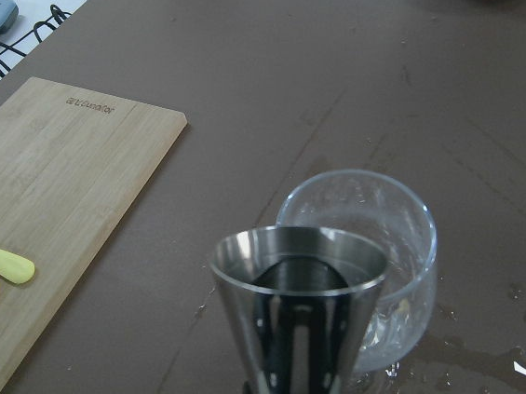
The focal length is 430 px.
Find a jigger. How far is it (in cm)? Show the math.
Position in the image: (301, 342)
Opposite edges: (225, 310), (372, 310)
Size in pixels = 372 − 225 = 147 px
Physical size ≈ 5.0 cm
Distance from the camera = focal length × physical size ÷ size in pixels = 430 × 5.0 ÷ 147 = 14.6 cm
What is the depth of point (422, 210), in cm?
17.5
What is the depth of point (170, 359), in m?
0.342
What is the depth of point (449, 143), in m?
0.432
